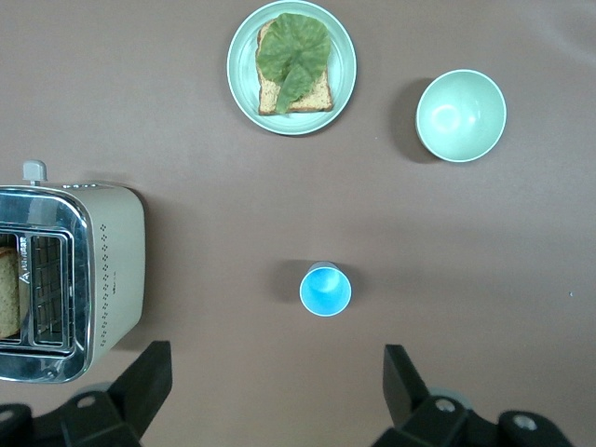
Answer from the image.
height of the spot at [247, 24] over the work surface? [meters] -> approx. 0.019 m
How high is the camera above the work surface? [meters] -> approx. 0.606 m
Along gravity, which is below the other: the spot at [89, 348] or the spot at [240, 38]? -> the spot at [240, 38]
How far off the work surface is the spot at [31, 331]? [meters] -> approx. 0.167 m
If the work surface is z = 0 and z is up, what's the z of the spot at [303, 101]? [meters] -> approx. 0.024 m
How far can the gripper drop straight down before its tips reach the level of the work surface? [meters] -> approx. 0.452 m
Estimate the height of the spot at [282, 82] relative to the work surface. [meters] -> approx. 0.028 m
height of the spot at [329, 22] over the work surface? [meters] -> approx. 0.016 m
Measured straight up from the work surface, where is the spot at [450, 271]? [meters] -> approx. 0.000 m
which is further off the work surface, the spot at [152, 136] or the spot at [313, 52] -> the spot at [313, 52]
